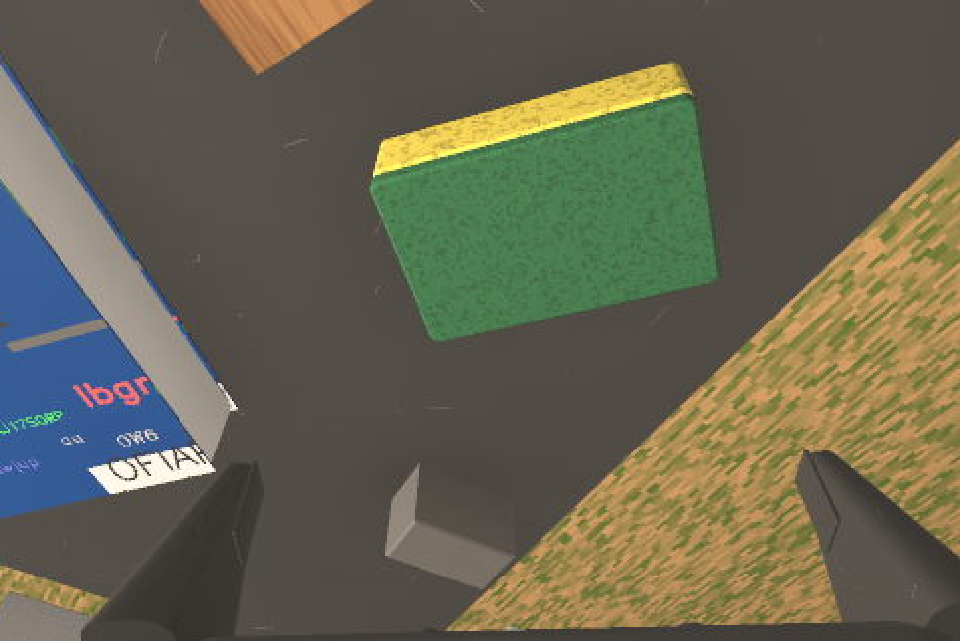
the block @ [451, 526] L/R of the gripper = Left
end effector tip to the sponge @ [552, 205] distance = 0.090 m
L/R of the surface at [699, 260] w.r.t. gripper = Right
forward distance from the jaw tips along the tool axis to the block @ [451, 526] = 0.098 m
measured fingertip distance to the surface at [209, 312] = 0.165 m
